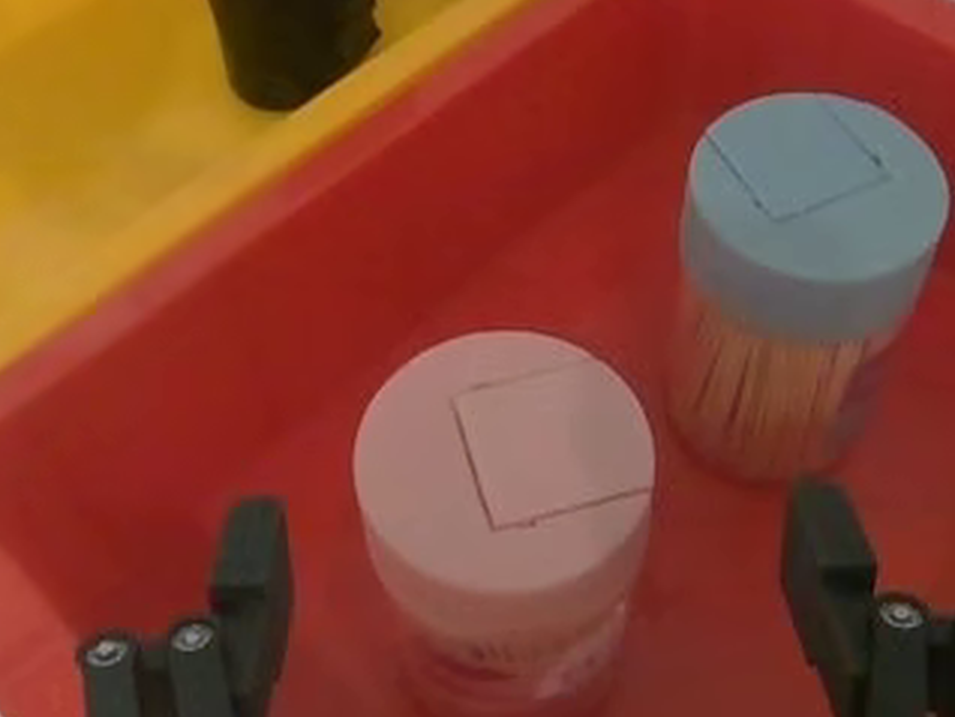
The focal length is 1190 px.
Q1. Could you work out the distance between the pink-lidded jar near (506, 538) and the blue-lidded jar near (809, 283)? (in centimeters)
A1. 7.5 centimetres

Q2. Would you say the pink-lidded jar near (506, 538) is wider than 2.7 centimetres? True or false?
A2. true

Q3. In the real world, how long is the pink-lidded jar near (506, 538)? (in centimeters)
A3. 6.9 centimetres

